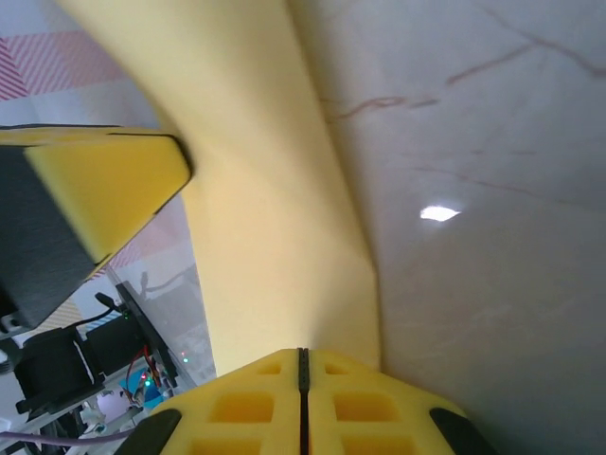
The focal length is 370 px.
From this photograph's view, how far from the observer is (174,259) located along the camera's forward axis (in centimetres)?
20.0

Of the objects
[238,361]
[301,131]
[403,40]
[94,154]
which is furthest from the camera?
[238,361]

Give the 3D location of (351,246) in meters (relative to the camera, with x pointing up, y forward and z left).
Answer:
(-0.003, 0.072, -0.010)

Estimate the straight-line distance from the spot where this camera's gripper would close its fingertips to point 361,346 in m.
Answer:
0.018

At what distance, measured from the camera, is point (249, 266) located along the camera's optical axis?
11.9 centimetres

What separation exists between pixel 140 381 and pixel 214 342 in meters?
0.363

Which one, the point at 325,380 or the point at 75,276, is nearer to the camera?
the point at 325,380

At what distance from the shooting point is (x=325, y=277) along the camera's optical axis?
0.084 metres

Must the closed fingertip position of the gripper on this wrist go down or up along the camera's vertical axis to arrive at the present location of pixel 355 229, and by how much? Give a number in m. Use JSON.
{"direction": "up", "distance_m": 0.035}

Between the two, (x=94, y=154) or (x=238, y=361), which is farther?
(x=238, y=361)

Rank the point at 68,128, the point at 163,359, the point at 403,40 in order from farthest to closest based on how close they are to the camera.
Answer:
the point at 163,359, the point at 68,128, the point at 403,40

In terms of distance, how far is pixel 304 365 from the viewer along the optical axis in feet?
0.261

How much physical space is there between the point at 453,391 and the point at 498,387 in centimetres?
1.0

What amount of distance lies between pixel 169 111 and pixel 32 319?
78 millimetres

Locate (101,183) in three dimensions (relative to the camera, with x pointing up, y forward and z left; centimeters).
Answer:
(1.3, 10.3, 5.5)

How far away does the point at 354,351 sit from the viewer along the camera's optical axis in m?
0.086

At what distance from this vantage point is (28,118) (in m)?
0.566

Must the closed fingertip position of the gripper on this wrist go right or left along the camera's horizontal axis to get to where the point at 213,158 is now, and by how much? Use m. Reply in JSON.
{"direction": "left", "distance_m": 0.026}

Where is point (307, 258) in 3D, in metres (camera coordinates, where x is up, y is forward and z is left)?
(-0.007, 0.087, -0.002)

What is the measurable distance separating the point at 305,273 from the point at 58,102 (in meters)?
0.349

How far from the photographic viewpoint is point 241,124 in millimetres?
81

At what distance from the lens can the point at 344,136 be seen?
2.42 inches

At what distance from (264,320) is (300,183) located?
67 mm

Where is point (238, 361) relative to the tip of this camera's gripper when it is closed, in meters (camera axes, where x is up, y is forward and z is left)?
(-0.028, 0.085, 0.030)

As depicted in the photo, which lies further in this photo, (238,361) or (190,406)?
(238,361)

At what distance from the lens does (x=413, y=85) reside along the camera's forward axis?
48mm
